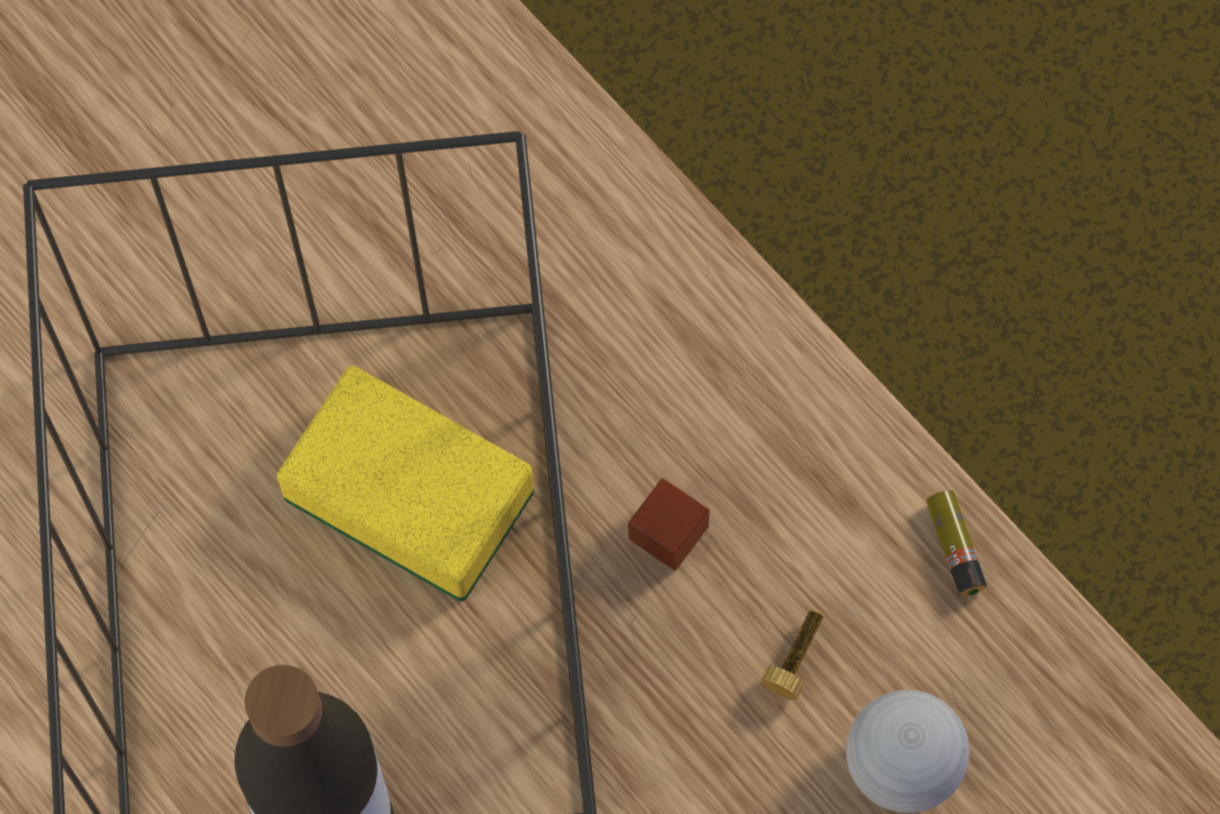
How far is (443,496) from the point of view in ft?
5.36

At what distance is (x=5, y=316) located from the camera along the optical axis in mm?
1707

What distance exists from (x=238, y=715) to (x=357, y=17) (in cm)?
37.1

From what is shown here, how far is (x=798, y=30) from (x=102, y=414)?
1.22m

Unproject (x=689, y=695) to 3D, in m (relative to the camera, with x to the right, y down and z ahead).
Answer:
(0.038, 0.137, 1.635)

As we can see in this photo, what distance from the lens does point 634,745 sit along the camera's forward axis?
1627mm

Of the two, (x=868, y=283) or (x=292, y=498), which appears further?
(x=868, y=283)

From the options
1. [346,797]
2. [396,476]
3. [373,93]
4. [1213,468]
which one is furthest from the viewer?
[1213,468]

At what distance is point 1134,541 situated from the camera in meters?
2.63

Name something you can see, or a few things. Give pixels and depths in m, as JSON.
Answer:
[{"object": "cube", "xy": [668, 524], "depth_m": 1.636}, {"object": "battery", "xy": [956, 543], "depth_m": 1.645}]

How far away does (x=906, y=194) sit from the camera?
2738mm

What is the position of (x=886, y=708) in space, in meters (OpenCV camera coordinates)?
(0.127, 0.138, 1.580)

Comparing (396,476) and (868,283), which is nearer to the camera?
(396,476)

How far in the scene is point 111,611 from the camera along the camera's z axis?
5.408ft

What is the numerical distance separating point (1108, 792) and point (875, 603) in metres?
0.14

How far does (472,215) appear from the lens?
172.3 centimetres

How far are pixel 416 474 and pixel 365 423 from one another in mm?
36

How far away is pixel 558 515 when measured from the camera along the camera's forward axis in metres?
1.45
